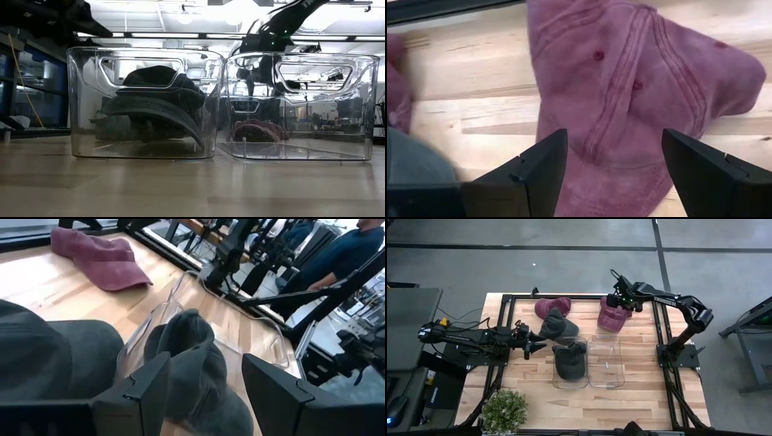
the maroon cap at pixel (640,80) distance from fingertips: 5.8cm
